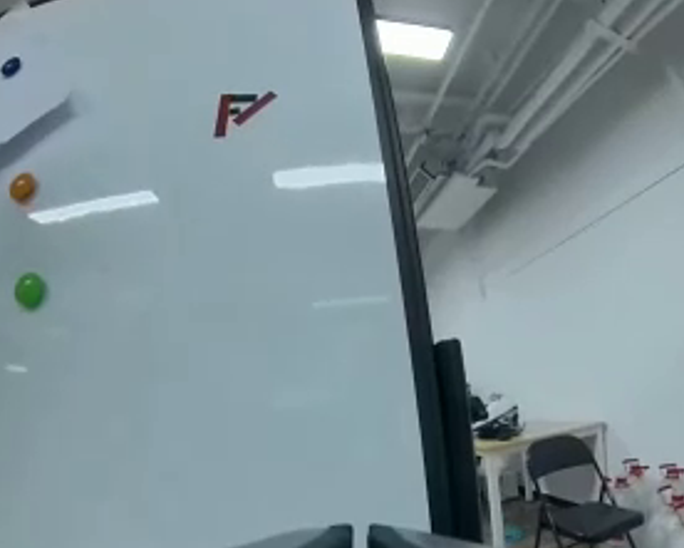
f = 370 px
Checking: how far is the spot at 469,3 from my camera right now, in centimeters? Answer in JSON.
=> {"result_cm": 244.0}
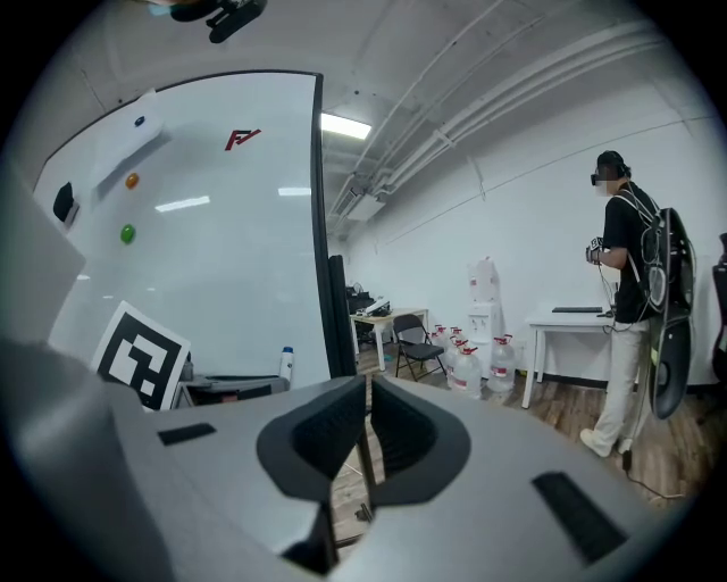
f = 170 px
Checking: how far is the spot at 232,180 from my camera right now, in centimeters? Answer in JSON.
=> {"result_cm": 20.9}
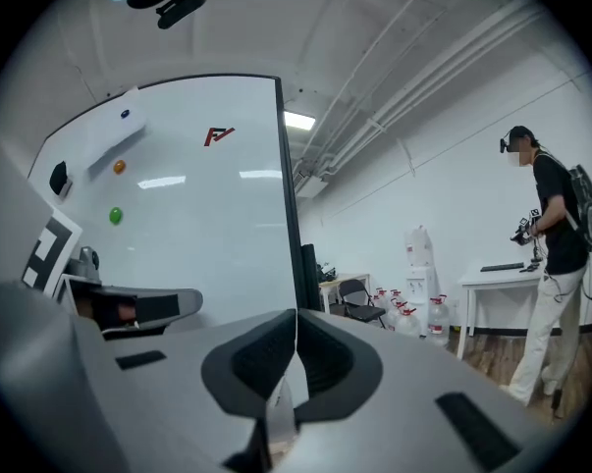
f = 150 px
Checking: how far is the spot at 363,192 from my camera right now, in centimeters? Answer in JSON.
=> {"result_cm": 262.7}
